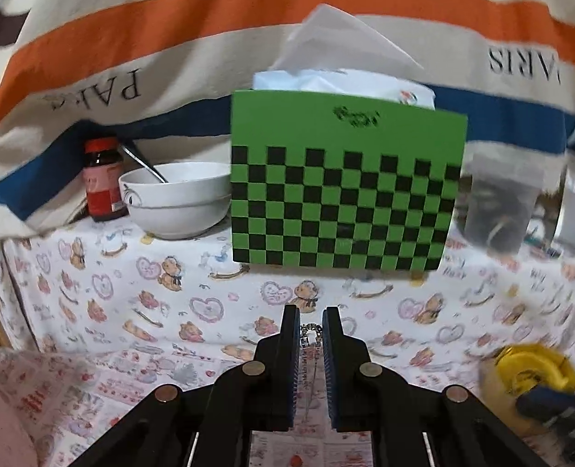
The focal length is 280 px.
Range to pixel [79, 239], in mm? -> 262
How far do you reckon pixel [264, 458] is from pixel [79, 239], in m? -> 0.294
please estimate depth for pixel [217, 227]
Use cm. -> 28.7
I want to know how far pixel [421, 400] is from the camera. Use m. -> 0.063
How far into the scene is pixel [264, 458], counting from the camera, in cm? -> 17.8
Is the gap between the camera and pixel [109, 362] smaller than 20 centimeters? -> Nope.
